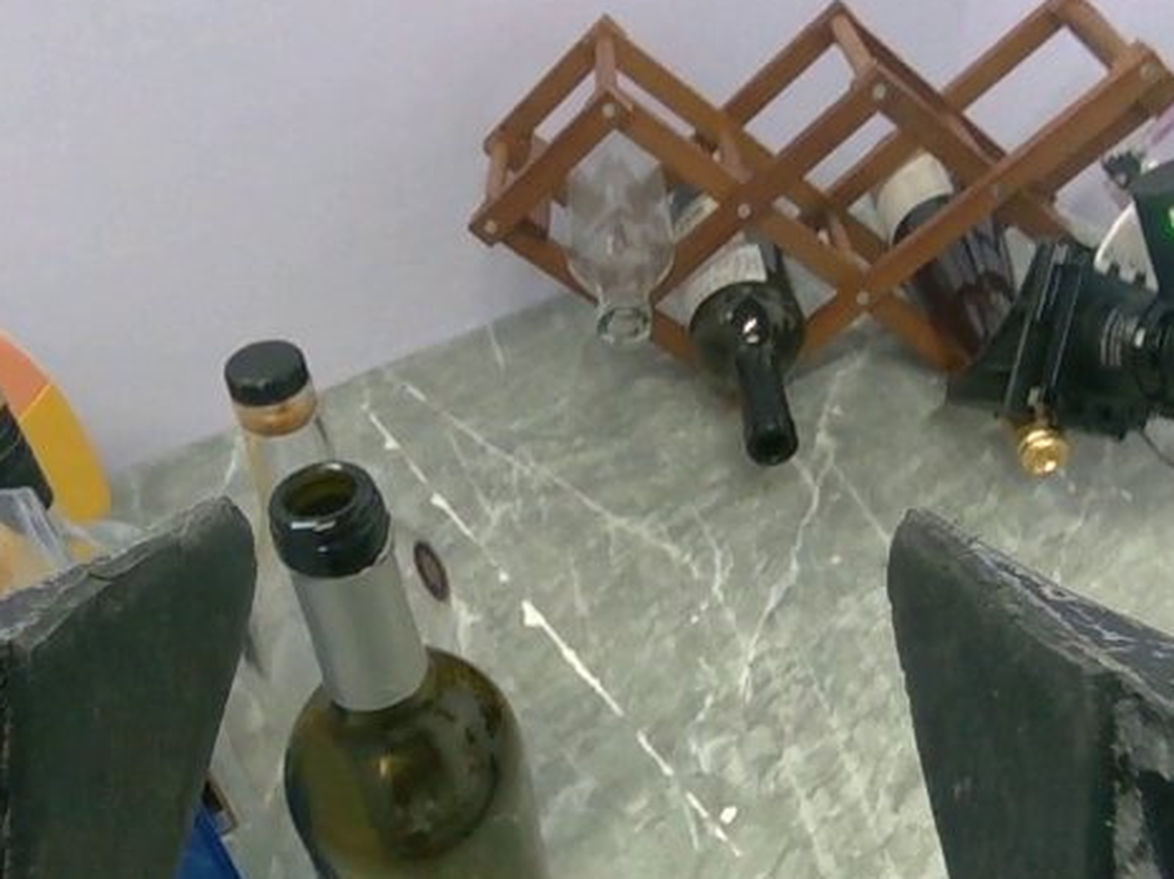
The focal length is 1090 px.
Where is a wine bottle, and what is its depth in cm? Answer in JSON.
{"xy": [404, 764], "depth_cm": 31.0}
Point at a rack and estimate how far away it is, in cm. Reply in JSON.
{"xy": [1145, 94], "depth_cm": 62.1}
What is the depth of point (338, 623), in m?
0.281
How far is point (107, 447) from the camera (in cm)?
74.0
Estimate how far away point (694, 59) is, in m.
0.863
